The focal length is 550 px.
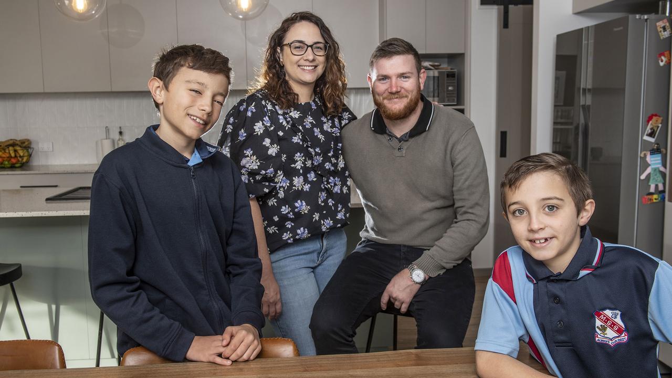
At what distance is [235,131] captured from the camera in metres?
1.79

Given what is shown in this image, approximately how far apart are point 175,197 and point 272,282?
57cm

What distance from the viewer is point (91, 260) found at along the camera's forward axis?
124cm

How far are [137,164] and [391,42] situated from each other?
990 millimetres

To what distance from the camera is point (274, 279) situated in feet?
5.98

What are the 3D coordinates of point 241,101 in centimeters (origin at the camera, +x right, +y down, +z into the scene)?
(-31, -29, 181)

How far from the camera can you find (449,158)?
1878 millimetres

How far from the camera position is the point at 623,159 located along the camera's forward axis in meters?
2.60

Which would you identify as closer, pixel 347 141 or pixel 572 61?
pixel 347 141

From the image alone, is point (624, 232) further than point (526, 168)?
Yes

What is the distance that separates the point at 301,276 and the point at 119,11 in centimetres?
338

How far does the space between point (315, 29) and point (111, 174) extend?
86 centimetres

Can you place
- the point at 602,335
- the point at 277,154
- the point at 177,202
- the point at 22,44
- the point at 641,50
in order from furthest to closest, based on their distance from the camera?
the point at 22,44
the point at 641,50
the point at 277,154
the point at 177,202
the point at 602,335

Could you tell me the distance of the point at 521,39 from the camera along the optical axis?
4340mm

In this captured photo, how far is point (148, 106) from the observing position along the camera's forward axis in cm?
480

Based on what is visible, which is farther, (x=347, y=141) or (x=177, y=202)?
(x=347, y=141)

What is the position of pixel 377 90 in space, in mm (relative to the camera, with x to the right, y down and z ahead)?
(148, -349, 1942)

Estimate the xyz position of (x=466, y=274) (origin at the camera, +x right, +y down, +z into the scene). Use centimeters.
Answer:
(44, 29, 186)

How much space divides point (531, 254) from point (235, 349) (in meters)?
0.65

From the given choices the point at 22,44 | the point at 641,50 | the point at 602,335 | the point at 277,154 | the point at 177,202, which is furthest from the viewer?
the point at 22,44

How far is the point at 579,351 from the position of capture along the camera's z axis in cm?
110

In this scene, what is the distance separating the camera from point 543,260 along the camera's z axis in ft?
3.73

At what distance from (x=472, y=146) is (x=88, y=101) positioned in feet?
12.9
